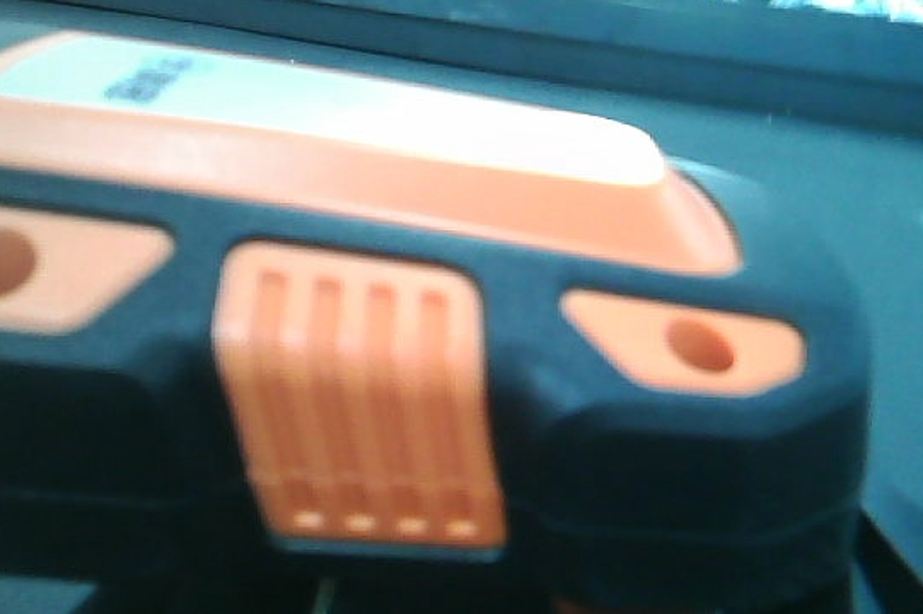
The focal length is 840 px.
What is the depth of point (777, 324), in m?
0.067
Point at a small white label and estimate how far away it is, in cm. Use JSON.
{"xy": [99, 74], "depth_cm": 8.6}
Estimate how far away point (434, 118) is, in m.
0.093
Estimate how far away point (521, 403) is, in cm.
6.1
